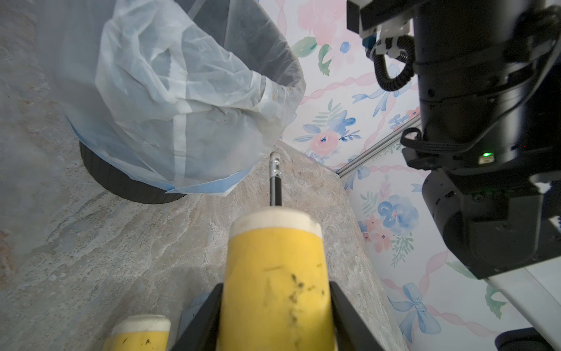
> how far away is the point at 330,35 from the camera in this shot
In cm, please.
About 51.4 centimeters.
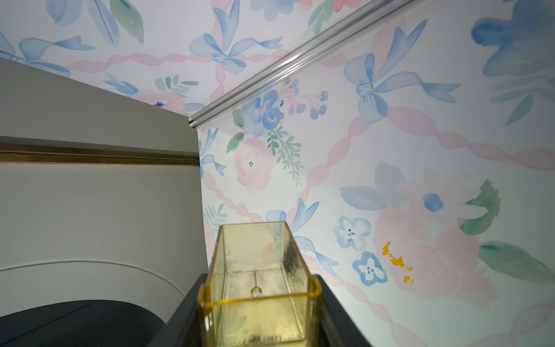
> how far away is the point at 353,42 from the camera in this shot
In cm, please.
About 42.9 centimeters.
